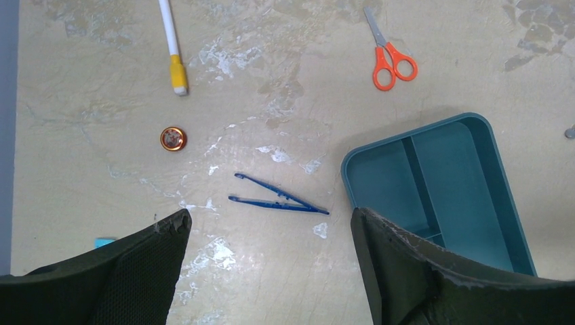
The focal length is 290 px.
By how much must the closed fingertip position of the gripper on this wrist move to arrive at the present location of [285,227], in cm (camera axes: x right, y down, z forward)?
(0.1, 4.2, 16.6)

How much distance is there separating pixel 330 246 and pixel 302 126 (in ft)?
0.433

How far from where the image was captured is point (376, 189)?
312 millimetres

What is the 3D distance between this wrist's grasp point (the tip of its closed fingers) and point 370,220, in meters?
0.046

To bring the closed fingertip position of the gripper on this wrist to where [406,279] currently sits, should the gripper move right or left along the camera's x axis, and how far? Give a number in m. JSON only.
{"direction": "right", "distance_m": 0.044}

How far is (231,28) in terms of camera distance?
310 millimetres

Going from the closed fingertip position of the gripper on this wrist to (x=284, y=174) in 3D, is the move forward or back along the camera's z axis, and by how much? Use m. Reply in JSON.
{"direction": "forward", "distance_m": 0.165}

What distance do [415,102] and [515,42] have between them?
4.96 inches

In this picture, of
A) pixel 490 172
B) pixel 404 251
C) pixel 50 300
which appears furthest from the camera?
pixel 490 172

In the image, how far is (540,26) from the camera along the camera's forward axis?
311 mm

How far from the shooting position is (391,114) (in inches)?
12.29

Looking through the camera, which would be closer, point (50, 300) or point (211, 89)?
point (50, 300)

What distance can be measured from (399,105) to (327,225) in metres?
0.150

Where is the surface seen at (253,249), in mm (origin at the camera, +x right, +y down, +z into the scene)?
(-42, 91, 315)

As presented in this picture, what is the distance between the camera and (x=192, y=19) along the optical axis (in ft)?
1.016

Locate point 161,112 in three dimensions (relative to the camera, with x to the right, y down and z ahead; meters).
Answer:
(-0.140, -0.057, 0.311)

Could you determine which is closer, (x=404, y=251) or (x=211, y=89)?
(x=404, y=251)

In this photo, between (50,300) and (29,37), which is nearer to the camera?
(50,300)

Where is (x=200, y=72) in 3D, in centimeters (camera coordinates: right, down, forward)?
(-9.8, -9.9, 31.1)

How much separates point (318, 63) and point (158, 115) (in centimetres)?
18.0

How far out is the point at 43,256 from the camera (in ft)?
1.029

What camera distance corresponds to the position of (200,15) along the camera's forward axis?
1.016 feet

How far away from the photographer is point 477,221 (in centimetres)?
31.3

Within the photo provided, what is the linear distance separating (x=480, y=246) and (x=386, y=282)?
26.9 cm

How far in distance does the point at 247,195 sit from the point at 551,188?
33.1 cm

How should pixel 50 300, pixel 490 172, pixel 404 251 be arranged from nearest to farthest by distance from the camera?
pixel 50 300
pixel 404 251
pixel 490 172

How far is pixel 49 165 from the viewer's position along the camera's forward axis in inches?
12.28
